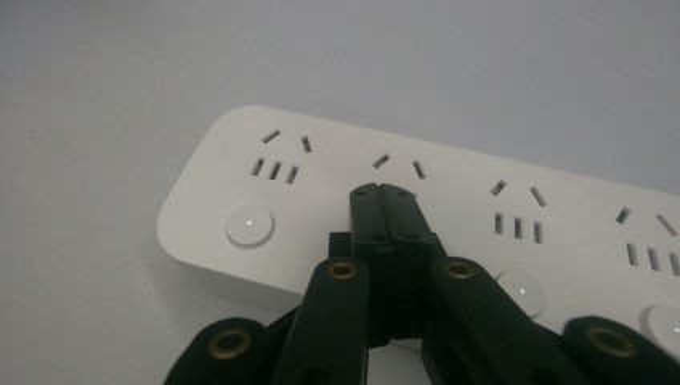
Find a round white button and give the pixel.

(249, 225)

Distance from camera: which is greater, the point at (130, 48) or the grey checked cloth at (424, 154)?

Not found

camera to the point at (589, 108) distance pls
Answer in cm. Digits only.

19.6

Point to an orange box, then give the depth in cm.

Not in view

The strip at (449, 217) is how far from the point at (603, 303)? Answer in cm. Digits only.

5.1

